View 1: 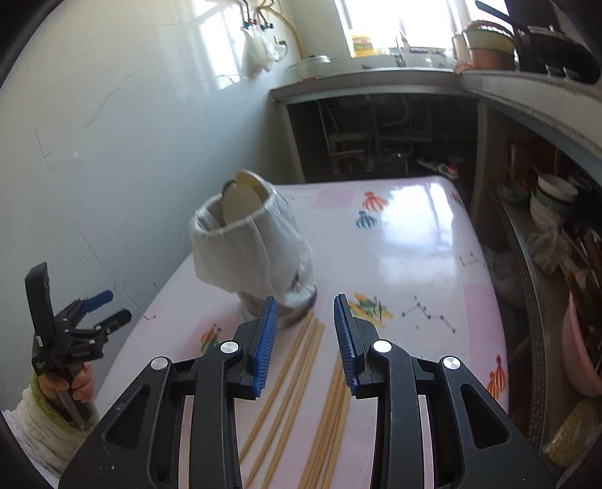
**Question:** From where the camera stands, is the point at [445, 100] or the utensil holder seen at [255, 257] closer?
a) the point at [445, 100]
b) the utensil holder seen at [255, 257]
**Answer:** b

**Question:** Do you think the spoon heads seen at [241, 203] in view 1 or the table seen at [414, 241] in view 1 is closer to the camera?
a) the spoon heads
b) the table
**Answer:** a

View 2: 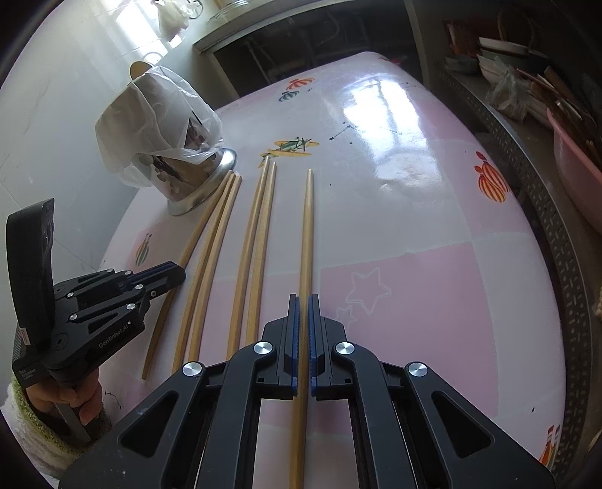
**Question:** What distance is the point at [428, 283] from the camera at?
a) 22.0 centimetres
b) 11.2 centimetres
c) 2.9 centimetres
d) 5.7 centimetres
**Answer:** b

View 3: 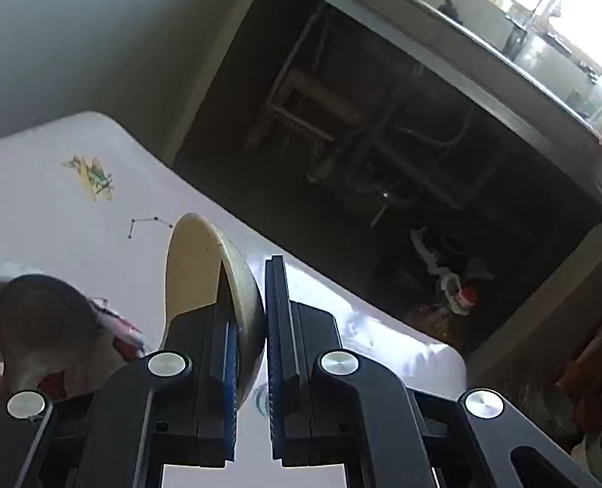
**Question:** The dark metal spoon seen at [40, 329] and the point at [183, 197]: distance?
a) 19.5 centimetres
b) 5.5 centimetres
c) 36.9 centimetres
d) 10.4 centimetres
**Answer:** c

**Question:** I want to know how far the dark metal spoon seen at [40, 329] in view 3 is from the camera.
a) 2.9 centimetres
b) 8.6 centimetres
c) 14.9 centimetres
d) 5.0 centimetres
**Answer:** c

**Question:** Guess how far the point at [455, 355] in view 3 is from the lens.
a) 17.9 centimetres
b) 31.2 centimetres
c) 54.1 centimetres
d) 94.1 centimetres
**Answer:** c

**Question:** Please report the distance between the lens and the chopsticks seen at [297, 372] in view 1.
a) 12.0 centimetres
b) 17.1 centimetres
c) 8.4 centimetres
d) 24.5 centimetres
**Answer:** d

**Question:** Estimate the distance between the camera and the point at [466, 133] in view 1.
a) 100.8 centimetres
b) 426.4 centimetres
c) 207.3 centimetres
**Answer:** a

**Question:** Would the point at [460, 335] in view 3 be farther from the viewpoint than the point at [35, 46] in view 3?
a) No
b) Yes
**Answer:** b

